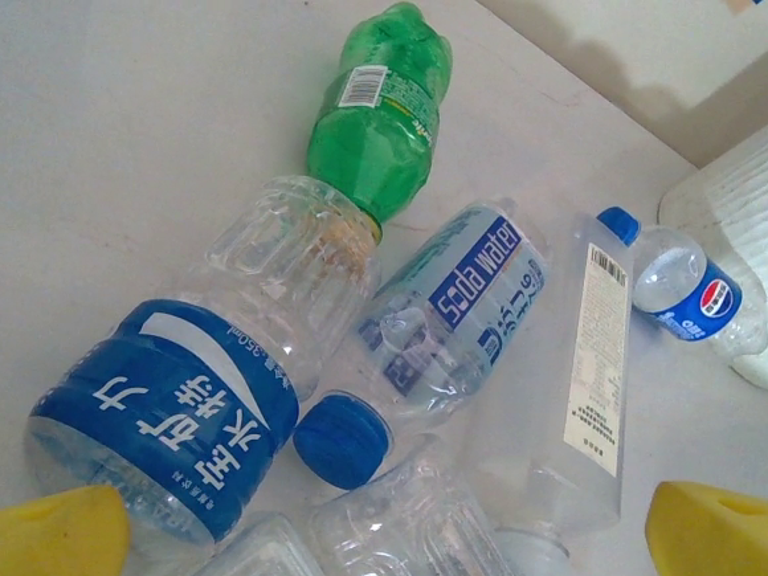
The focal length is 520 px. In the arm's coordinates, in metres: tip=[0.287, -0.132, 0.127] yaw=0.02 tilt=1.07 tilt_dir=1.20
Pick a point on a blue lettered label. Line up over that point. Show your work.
Blue lettered label: pixel (180, 391)
Spot straight below the gripper: (259, 538)
Gap right in the picture ≈ -0.028 m
Gap up in the picture ≈ 0.033 m
Picture right, in the arm's axes = (cos(yaw), sin(yaw)) = (cos(0.02), sin(0.02)) = (1.000, 0.020)
Picture up, in the arm's axes = (-sin(yaw), cos(yaw)) = (-0.020, 1.000)
Move = gap right · picture right + gap up · picture up = -0.028 · (1.000, 0.020) + 0.033 · (-0.020, 1.000) = (-0.029, 0.032) m
Target = tip + move = (0.287, -0.132) + (-0.029, 0.032) = (0.258, -0.100) m
Distance to move = √((-0.029)² + 0.032²) = 0.043 m
Lined up before moving (within 0.02 m)? 0.043 ≥ 0.02, so no
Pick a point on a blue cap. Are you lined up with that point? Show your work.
Blue cap: pixel (342, 440)
Spot straight below the gripper: (259, 538)
Gap right in the picture ≈ 0.032 m
Gap up in the picture ≈ 0.034 m
Picture right, in the arm's axes = (cos(yaw), sin(yaw)) = (cos(0.02), sin(0.02)) = (1.000, 0.020)
Picture up, in the arm's axes = (-sin(yaw), cos(yaw)) = (-0.020, 1.000)
Move = gap right · picture right + gap up · picture up = 0.032 · (1.000, 0.020) + 0.034 · (-0.020, 1.000) = (0.031, 0.035) m
Target = tip + move = (0.287, -0.132) + (0.031, 0.035) = (0.318, -0.097) m
Distance to move = √(0.031² + 0.035²) = 0.047 m
Lined up (within 0.02 m)? 0.047 ≥ 0.02, so no
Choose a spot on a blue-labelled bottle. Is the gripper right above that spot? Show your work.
Blue-labelled bottle: pixel (433, 331)
Spot straight below the gripper: (259, 538)
Gap right in the picture ≈ 0.061 m
Gap up in the picture ≈ 0.076 m
Picture right, in the arm's axes = (cos(yaw), sin(yaw)) = (cos(0.02), sin(0.02)) = (1.000, 0.020)
Picture up, in the arm's axes = (-sin(yaw), cos(yaw)) = (-0.020, 1.000)
Move = gap right · picture right + gap up · picture up = 0.061 · (1.000, 0.020) + 0.076 · (-0.020, 1.000) = (0.059, 0.077) m
Target = tip + move = (0.287, -0.132) + (0.059, 0.077) = (0.346, -0.055) m
Distance to move = √(0.059² + 0.077²) = 0.097 m
Lined up (within 0.02 m)? 0.097 ≥ 0.02, so no
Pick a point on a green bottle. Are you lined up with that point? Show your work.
Green bottle: pixel (374, 133)
Spot straight below the gripper: (259, 538)
Gap right in the picture ≈ 0.034 m
Gap up in the picture ≈ 0.166 m
Picture right, in the arm's axes = (cos(yaw), sin(yaw)) = (cos(0.02), sin(0.02)) = (1.000, 0.020)
Picture up, in the arm's axes = (-sin(yaw), cos(yaw)) = (-0.020, 1.000)
Move = gap right · picture right + gap up · picture up = 0.034 · (1.000, 0.020) + 0.166 · (-0.020, 1.000) = (0.031, 0.167) m
Target = tip + move = (0.287, -0.132) + (0.031, 0.167) = (0.318, 0.035) m
Distance to move = √(0.031² + 0.167²) = 0.170 m
Lined up (within 0.02 m)? 0.170 ≥ 0.02, so no
